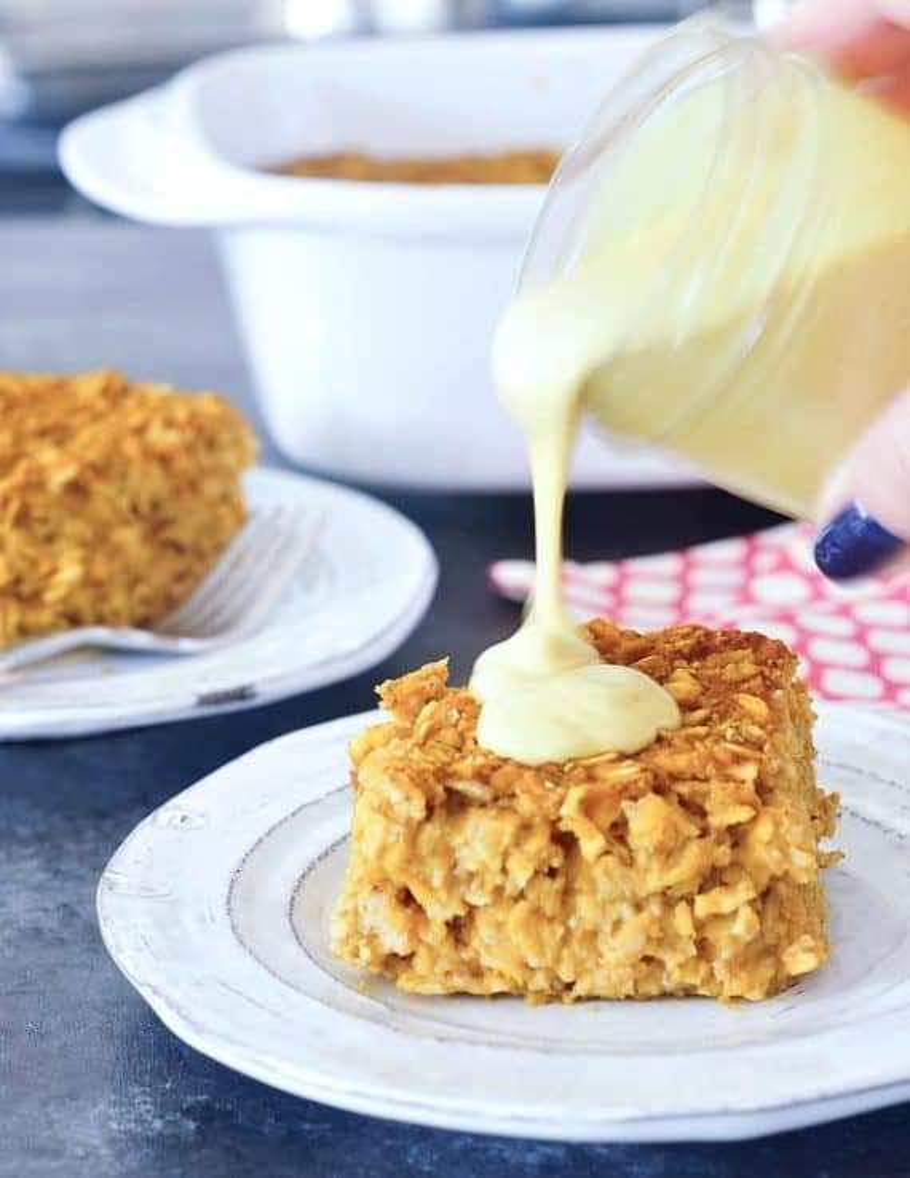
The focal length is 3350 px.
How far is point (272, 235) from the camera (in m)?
1.04
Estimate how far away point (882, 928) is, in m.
0.71
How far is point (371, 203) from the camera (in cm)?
98.6
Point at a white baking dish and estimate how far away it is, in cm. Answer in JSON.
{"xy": [367, 249], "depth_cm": 101.6}
